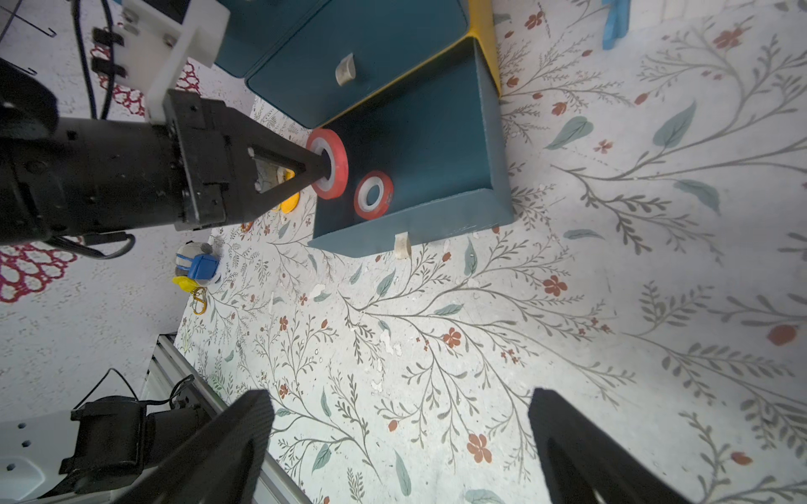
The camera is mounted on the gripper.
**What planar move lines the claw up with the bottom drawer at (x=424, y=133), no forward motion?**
2.4 centimetres right, 5.3 centimetres up

